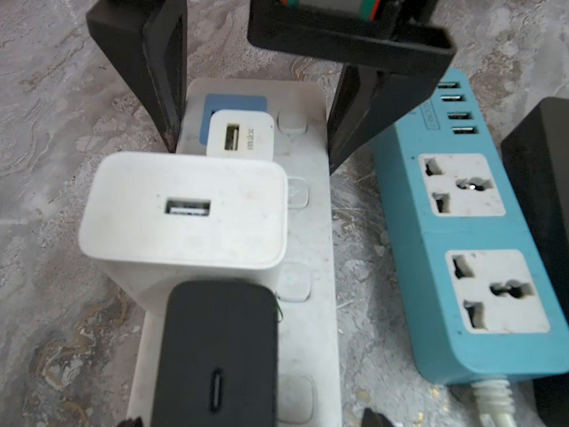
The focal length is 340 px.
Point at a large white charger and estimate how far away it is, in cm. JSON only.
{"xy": [185, 212], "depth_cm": 8.6}
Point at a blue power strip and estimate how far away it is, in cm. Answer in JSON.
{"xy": [470, 244], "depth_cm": 14.7}
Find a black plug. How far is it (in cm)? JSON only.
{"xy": [216, 399], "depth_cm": 7.2}
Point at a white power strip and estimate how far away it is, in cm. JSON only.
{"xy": [306, 348], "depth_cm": 12.7}
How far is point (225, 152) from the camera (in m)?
0.127
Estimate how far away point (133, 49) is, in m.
0.119
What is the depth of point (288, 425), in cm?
11.6
